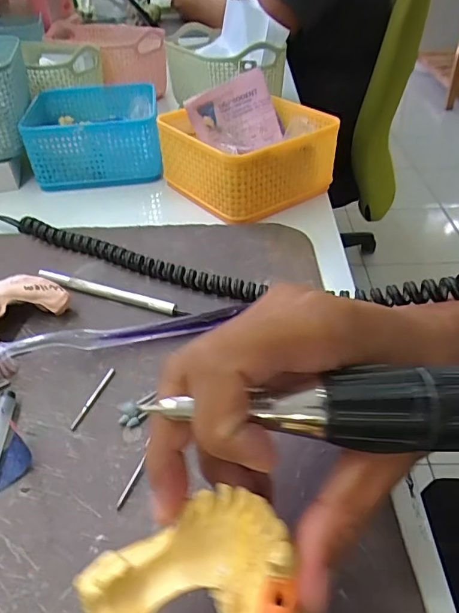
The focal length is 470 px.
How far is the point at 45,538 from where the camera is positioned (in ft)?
0.68

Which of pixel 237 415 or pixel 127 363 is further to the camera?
pixel 127 363

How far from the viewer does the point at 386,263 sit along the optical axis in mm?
1757

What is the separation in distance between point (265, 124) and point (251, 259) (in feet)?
0.59

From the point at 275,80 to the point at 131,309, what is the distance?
16.47 inches

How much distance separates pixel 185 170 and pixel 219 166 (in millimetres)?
59

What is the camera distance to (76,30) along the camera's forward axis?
729 mm

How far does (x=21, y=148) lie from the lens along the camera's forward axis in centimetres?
45.4

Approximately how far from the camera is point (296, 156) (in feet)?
1.33

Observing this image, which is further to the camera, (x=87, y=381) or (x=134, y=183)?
(x=134, y=183)

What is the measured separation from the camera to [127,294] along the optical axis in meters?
0.33

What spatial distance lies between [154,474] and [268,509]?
3.9 centimetres

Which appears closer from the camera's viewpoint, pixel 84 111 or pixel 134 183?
pixel 134 183

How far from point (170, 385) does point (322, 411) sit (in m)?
0.05

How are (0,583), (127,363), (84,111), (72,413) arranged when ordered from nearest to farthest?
1. (0,583)
2. (72,413)
3. (127,363)
4. (84,111)

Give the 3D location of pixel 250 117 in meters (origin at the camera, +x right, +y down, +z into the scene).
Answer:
(0.021, -0.187, 0.466)

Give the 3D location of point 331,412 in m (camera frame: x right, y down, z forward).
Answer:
(0.032, 0.033, 0.146)

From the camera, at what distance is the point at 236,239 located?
392 mm

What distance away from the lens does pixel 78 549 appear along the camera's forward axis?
0.668 ft

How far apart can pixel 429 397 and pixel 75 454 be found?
0.578ft

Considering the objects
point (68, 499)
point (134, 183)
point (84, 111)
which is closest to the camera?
point (68, 499)

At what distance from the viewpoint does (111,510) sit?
0.22 metres

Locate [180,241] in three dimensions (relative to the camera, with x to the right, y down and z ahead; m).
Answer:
(-0.041, -0.054, 0.391)
